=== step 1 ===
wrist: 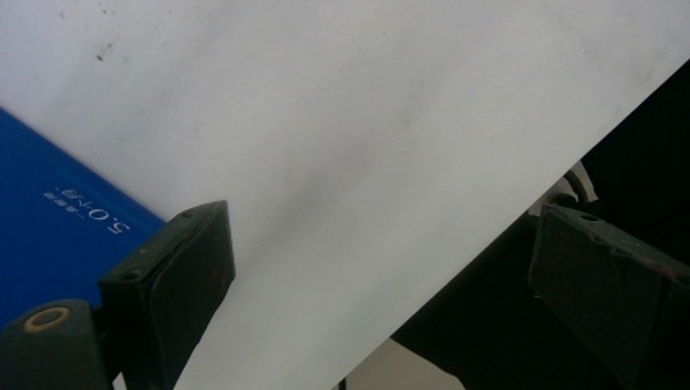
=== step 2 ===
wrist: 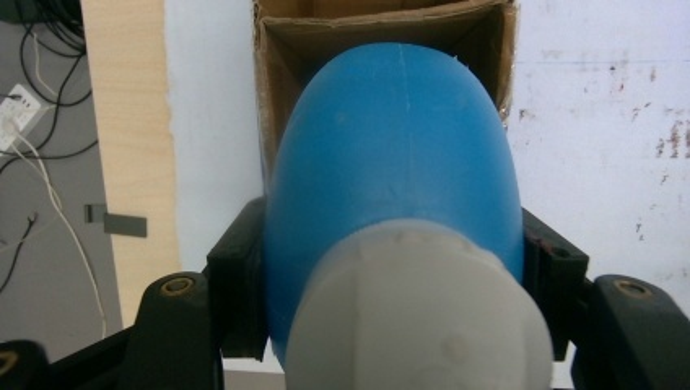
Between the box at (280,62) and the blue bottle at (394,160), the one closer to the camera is the blue bottle.
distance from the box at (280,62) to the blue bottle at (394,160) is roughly eleven centimetres
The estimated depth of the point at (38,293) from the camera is one hundred fifteen centimetres.
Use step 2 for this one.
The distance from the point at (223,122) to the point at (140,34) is eleven centimetres.
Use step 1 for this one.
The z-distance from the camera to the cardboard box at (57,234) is eighteen centimetres.
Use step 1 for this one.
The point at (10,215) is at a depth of eighteen centimetres.
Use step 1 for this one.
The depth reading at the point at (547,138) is twenty-four centimetres.
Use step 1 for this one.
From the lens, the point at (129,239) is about twenty centimetres away.
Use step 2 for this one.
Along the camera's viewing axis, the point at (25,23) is ninety-six centimetres out.
